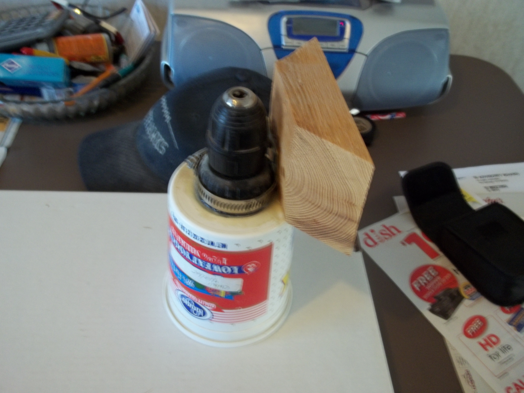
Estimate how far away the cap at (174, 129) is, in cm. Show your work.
Edges: (86, 185), (271, 84)
Physical span ≈ 23.1 cm
Apparent span = √((271 − 86)² + (185 − 84)²) = 211 px
Focal length ≈ 500 px
Depth = focal length × physical span ÷ apparent span = 500 × 23.1 ÷ 211 = 54.7 cm
